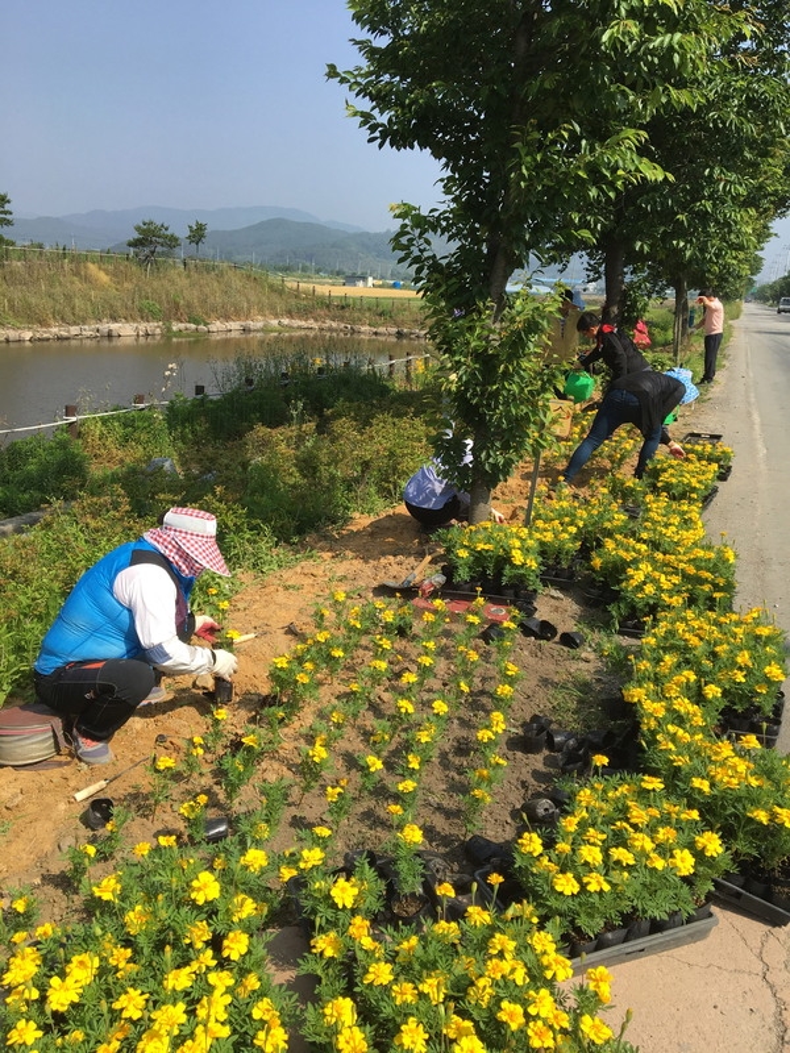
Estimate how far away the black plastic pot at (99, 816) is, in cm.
309.0
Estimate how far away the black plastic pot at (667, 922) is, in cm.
256.1
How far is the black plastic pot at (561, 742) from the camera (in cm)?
359.6
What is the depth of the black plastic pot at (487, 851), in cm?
282.2
